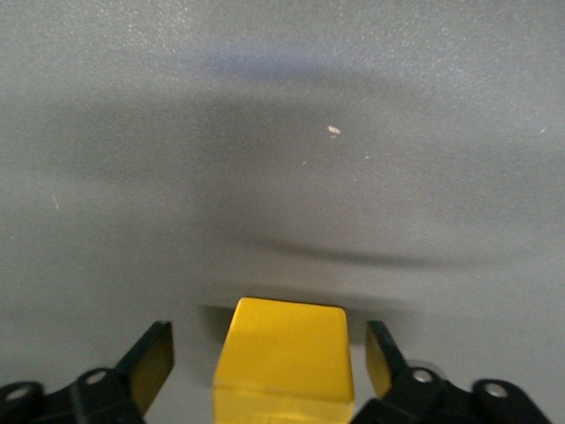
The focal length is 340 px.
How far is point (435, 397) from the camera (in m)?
0.096
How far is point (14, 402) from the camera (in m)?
0.094
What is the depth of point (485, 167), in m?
0.131
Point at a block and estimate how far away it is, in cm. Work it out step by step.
Pixel: (284, 360)
Endpoints: (218, 360), (350, 360)
Span in the image = 350 − 218 = 132 px
True span ≈ 4.9 cm
Depth = focal length × true span ÷ span in the image = 340 × 4.9 ÷ 132 = 12.6 cm
